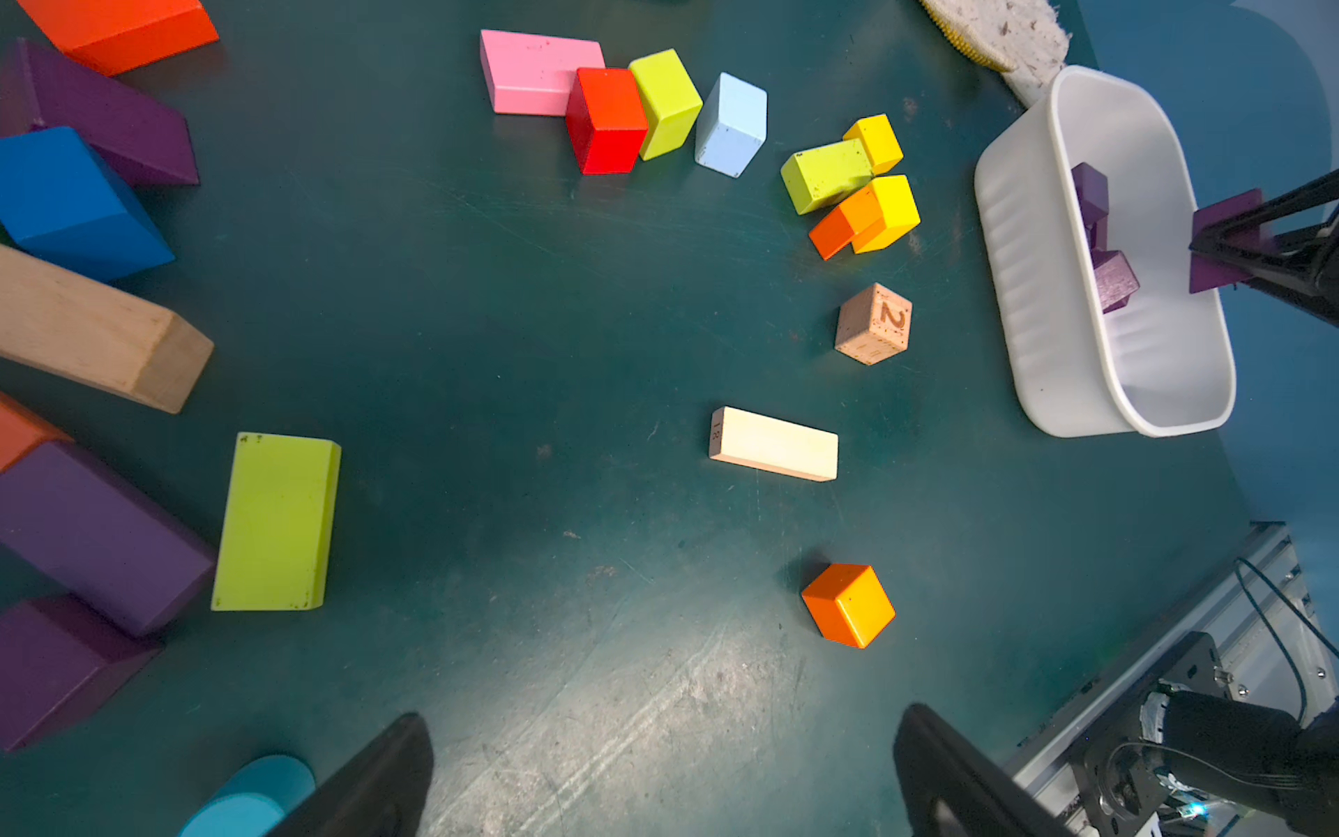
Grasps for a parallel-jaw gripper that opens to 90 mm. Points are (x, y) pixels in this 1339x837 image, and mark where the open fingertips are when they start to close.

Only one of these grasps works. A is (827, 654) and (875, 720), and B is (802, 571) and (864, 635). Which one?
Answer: B

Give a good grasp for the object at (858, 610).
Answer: [[796, 641], [869, 561]]

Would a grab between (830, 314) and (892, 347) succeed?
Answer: Yes

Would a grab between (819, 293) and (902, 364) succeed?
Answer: Yes

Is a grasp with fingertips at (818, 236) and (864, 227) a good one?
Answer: No

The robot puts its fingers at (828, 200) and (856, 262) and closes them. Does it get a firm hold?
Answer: Yes

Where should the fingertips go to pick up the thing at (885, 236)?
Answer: [[838, 186], [865, 266]]

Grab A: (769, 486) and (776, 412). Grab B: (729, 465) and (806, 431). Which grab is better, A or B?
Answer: A

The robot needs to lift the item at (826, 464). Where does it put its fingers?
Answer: [[766, 492], [773, 405]]

